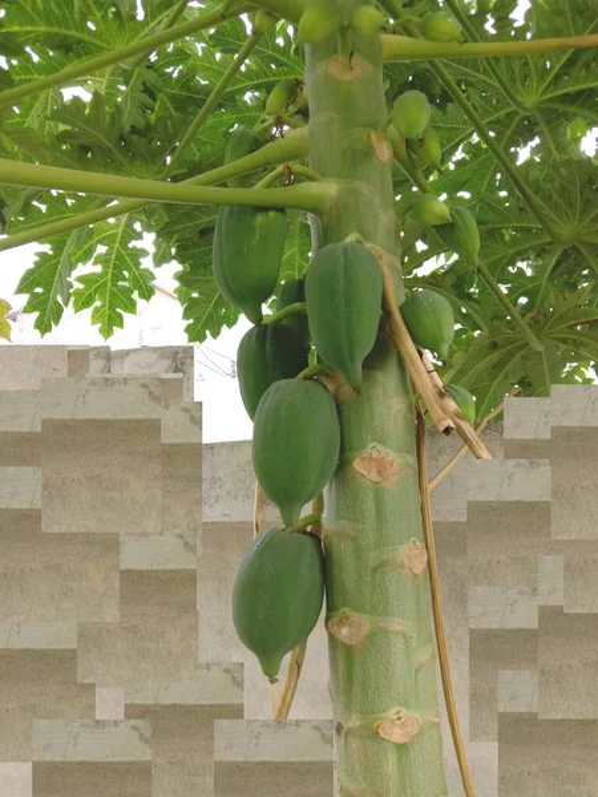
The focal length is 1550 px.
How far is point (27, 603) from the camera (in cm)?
234.2
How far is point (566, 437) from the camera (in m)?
2.31
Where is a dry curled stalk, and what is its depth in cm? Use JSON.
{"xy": [439, 609], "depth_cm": 195.5}
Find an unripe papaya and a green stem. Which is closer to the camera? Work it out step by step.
Unripe papaya: pixel (344, 306), depth ≈ 183.8 cm
Green stem: pixel (496, 150), depth ≈ 246.3 cm
Compare the depths: 183.8 < 246.3
Answer: unripe papaya
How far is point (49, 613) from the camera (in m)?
2.33
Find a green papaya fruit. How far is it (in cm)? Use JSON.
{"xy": [295, 444], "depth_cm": 180.8}
